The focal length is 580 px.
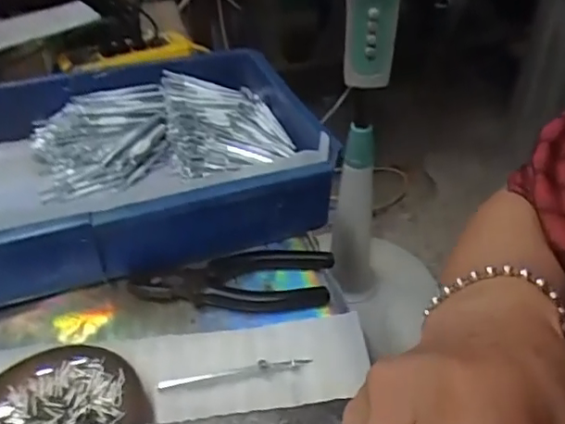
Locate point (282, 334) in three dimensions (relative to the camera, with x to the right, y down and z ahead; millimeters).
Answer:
(0, 93, 443)

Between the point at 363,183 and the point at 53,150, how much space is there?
551mm

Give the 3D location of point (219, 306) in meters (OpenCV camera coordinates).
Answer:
(-0.050, 0.075, 0.462)

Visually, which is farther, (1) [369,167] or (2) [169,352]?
(1) [369,167]

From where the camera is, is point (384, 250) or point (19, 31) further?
point (384, 250)

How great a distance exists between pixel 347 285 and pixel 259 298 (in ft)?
2.16

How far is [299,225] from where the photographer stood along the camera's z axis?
514mm

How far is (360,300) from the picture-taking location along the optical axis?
1.09 meters

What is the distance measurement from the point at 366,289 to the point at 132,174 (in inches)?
24.51

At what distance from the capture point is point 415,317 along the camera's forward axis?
1070mm

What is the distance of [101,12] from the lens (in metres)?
0.85

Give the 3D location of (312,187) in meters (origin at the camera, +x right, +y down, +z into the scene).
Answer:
(0.025, -0.020, 0.484)

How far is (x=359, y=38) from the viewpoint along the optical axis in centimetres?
82.8

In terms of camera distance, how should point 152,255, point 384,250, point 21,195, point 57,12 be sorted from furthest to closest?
1. point 384,250
2. point 57,12
3. point 21,195
4. point 152,255

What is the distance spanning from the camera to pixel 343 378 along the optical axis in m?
0.41

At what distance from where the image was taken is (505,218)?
0.35m

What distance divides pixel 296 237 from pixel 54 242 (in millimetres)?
211

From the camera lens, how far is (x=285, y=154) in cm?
56.5

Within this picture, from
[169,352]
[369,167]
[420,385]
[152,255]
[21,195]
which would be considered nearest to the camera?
[420,385]

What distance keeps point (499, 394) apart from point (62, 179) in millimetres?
544

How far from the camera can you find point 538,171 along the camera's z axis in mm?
313

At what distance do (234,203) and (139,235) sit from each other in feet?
0.26
